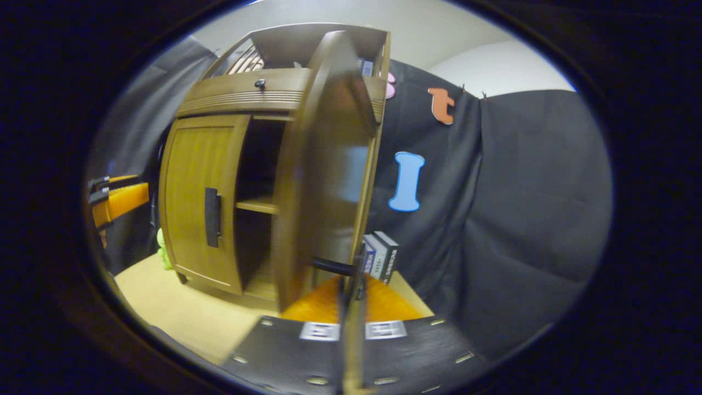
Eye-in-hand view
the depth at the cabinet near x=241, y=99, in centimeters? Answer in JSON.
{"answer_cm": 27.4}
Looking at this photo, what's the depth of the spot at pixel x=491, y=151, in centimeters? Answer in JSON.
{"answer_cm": 77.4}
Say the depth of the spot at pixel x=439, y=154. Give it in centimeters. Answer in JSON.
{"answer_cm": 83.2}
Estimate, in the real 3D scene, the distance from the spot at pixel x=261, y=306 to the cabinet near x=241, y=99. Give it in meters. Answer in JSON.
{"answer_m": 0.655}
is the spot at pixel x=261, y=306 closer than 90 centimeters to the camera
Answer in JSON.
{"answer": true}
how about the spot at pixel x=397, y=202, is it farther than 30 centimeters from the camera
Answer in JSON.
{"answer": true}
